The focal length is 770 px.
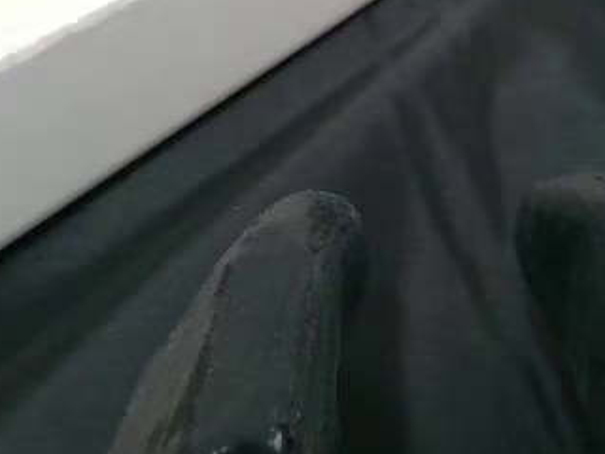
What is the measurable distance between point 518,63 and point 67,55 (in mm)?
86

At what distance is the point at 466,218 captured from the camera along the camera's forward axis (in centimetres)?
12.5

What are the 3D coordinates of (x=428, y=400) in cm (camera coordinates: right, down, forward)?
(1.6, 2.2, 9.9)

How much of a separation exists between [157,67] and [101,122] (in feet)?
0.05

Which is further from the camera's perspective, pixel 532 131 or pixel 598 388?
pixel 532 131

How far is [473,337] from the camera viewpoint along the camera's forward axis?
10.3cm

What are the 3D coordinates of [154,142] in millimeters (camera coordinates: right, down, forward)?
(-29, -17, 152)

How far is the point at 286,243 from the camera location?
78 mm

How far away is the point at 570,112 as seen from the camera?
0.452 feet

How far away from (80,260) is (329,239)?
2.33 inches

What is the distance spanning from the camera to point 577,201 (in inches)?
3.22

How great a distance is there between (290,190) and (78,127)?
0.04 m

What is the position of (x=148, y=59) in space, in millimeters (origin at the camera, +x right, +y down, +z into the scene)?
(-28, -31, 141)

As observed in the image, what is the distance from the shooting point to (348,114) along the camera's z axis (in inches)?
5.99

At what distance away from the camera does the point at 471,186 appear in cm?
12.9

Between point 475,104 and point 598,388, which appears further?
point 475,104

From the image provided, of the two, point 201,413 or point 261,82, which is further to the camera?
point 261,82

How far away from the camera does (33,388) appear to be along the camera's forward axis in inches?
4.61

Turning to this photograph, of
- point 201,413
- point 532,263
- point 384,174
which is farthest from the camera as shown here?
point 384,174

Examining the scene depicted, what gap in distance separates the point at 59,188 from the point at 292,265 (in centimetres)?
8.1

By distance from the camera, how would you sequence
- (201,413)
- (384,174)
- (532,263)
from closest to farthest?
(201,413) < (532,263) < (384,174)

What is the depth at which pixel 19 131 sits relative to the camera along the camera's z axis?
132 millimetres

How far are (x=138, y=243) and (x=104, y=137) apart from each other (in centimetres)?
2.8
